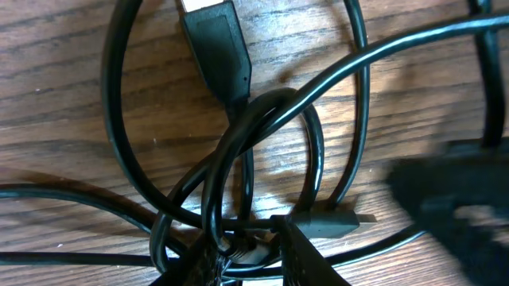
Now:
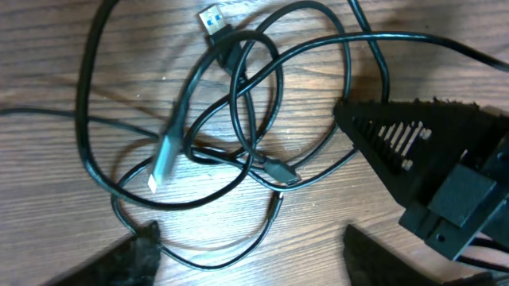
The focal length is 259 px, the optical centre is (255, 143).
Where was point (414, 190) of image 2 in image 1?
moved
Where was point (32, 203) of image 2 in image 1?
out of view
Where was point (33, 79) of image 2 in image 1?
out of view
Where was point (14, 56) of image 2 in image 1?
out of view
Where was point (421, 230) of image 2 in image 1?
moved
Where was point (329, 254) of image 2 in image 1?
out of view
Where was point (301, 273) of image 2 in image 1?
out of view
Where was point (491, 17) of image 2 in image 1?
out of view
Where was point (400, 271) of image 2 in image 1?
on the gripper
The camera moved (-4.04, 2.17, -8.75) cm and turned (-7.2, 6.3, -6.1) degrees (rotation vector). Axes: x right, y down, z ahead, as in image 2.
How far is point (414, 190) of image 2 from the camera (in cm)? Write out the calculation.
Same point in image 1: it moved, so can't triangulate
Depth: about 14.7 cm
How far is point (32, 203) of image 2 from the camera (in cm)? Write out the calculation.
Same point in image 1: out of view, so can't triangulate
Depth: about 17.6 cm
